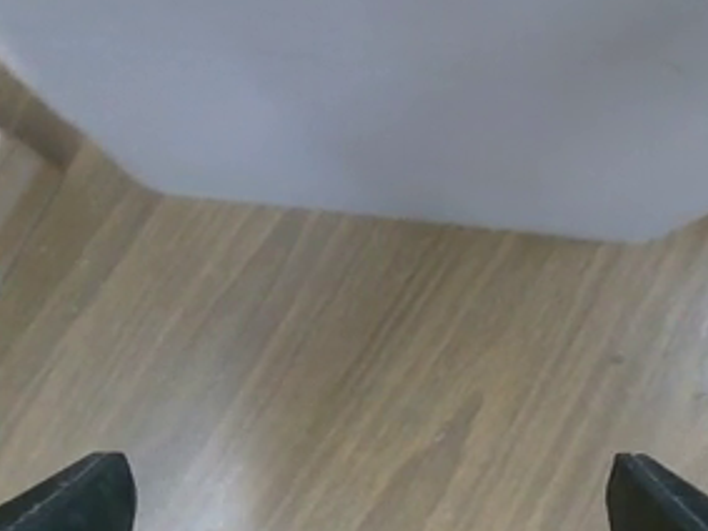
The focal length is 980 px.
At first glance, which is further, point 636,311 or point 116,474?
point 636,311

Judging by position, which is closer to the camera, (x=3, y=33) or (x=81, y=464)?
(x=81, y=464)

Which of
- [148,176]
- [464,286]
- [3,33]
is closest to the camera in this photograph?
[3,33]

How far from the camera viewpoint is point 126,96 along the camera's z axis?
0.682ft

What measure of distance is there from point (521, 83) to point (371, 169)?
8.6 centimetres

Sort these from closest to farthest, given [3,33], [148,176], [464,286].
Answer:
1. [3,33]
2. [148,176]
3. [464,286]

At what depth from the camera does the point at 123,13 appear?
160mm

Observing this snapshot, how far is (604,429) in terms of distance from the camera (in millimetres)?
311

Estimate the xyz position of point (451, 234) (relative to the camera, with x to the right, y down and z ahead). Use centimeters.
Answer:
(3.2, -1.0, 31.9)

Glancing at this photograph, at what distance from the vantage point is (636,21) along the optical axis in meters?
0.135

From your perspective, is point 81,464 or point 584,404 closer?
point 81,464

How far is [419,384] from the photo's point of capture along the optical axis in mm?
313

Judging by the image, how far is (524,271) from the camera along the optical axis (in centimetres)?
31.7

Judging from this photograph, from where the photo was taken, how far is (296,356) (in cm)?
31.5

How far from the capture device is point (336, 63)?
0.171 m

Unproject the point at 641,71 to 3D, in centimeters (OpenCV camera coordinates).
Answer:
(4.5, -3.0, 15.5)

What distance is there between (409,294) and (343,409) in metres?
0.042

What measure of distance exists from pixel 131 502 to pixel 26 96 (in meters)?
0.209

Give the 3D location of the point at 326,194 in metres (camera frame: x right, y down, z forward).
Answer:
(-0.008, -0.020, 0.290)

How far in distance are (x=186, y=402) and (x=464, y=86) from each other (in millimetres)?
174

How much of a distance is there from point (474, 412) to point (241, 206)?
100 mm

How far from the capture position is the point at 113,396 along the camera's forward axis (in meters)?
0.314

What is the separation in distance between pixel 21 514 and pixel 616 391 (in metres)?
0.233
